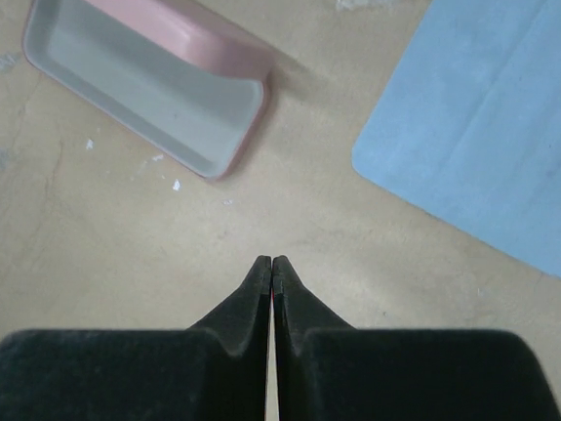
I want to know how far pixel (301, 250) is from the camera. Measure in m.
about 0.23 m
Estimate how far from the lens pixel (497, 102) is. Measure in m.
about 0.19 m
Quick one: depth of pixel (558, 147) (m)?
about 0.19 m
